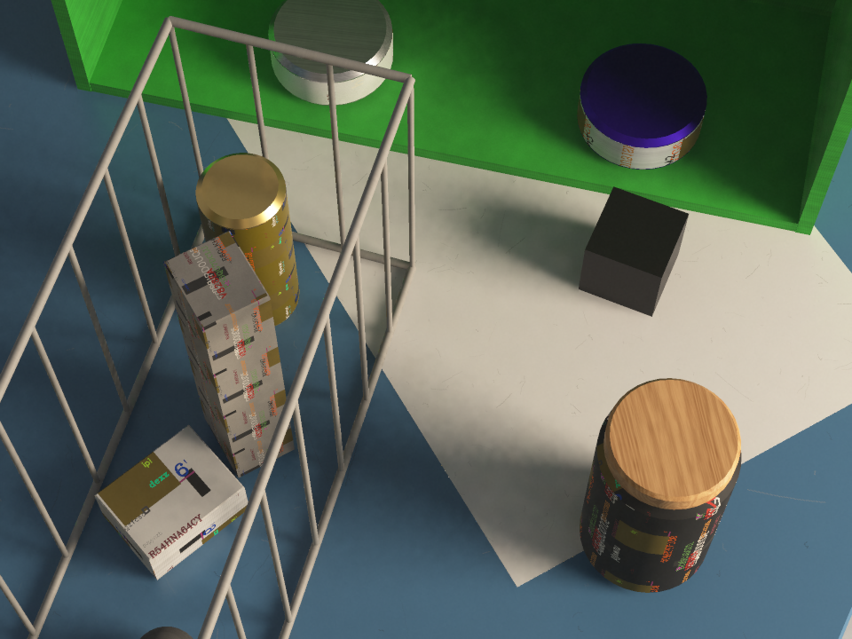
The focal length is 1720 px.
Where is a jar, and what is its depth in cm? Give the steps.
Position in the image: (659, 484)
Opposite edges: (591, 468), (727, 502)
Size in pixels = sqrt((727 - 591)^2 + (502 - 468)^2) = 140 px
Real size ≈ 7.6 cm
Distance from the camera = focal length * real size / size in pixels = 1720 * 7.6 / 140 = 93.4 cm
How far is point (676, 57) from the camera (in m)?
1.16
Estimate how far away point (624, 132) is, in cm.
113.2
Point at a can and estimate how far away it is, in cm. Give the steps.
Position in the image: (641, 106)
Opposite edges: (625, 167), (656, 45)
Size in pixels = sqrt((656 - 625)^2 + (167 - 45)^2) = 126 px
Real size ≈ 8.7 cm
Distance from the camera = focal length * real size / size in pixels = 1720 * 8.7 / 126 = 118.8 cm
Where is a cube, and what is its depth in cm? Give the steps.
Position in the image: (632, 251)
Opposite edges: (613, 301), (651, 199)
Size in pixels = sqrt((651 - 613)^2 + (301 - 199)^2) = 109 px
Real size ≈ 7.1 cm
Distance from the camera = focal length * real size / size in pixels = 1720 * 7.1 / 109 = 112.0 cm
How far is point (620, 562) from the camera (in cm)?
99.3
